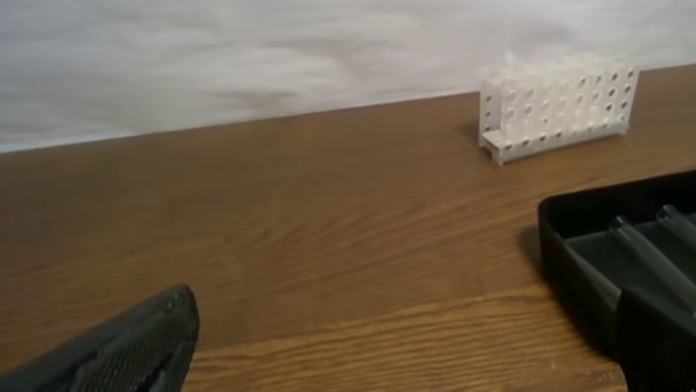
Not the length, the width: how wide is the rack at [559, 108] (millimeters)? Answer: About 98 mm.
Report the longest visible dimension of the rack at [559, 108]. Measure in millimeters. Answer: Best guess, 188 mm.
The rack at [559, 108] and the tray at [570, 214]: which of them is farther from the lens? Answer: the rack
